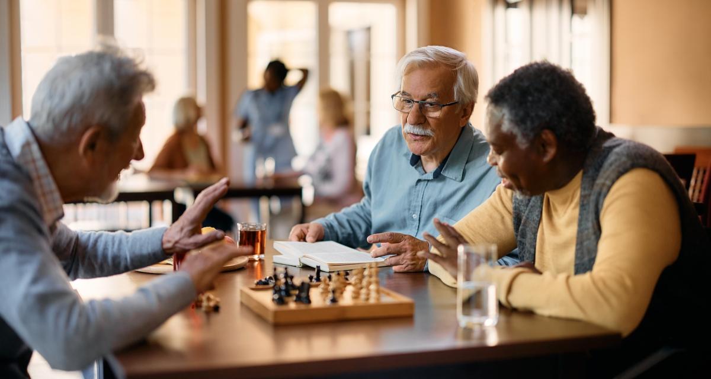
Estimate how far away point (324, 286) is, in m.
1.543
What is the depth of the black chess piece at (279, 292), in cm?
146.1
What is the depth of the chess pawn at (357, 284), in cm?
153.1
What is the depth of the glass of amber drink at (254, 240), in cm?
219.3
